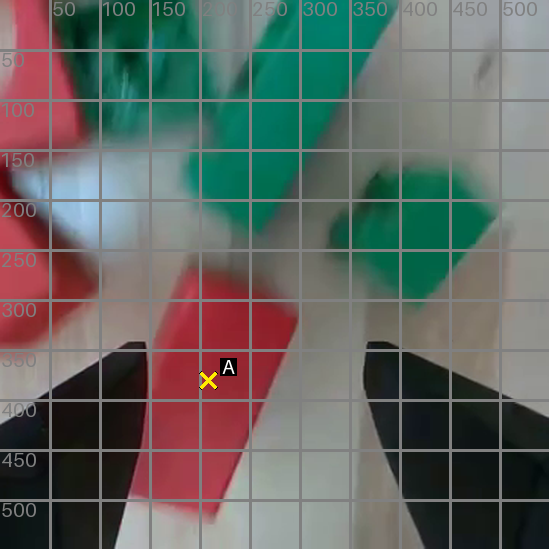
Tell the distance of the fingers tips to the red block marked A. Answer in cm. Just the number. 1.6
